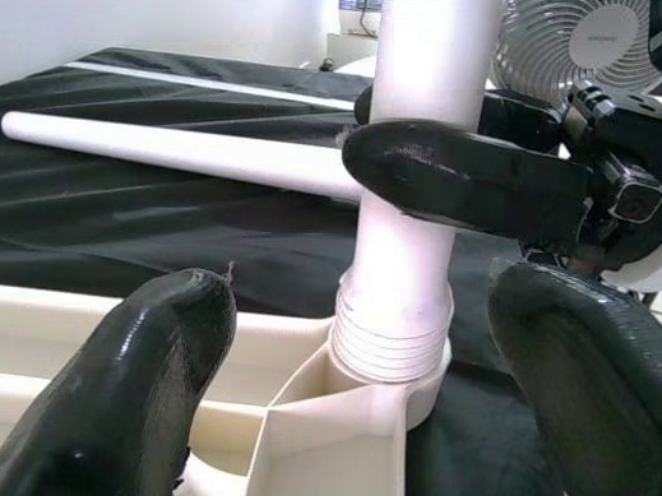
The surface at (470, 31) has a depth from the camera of 0.15 m.
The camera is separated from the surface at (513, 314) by 0.09 m.
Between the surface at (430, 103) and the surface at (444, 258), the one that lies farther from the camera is the surface at (444, 258).
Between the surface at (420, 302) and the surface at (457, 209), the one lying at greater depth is the surface at (420, 302).
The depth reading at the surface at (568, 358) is 0.07 m.
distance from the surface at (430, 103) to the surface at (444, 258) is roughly 0.07 m
